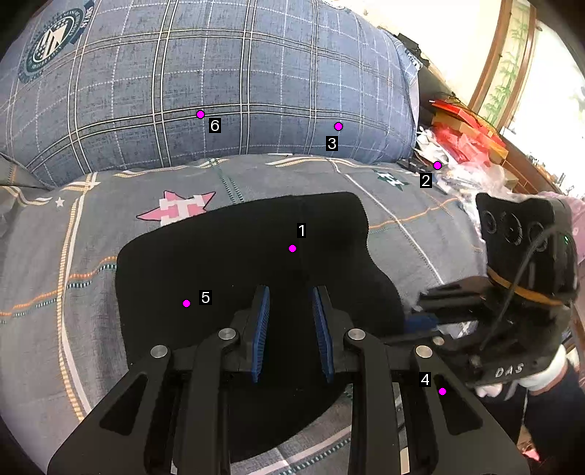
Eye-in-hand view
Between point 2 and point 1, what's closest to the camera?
Point 1

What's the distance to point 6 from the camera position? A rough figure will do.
323mm

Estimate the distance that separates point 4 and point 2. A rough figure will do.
803mm

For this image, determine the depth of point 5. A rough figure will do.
112mm

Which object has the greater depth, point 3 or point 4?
Point 3

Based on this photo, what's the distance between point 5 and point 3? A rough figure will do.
516mm

